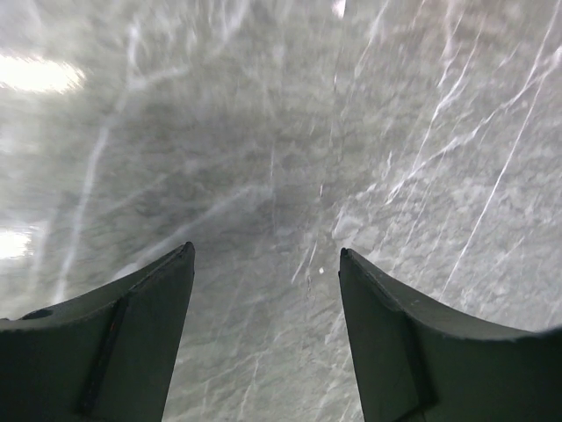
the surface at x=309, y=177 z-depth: 20.9 centimeters.
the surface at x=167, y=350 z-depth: 11.6 centimeters.
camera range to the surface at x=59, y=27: 13.7 centimeters.
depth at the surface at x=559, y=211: 36.6 centimeters.
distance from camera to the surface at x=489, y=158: 28.6 centimeters.
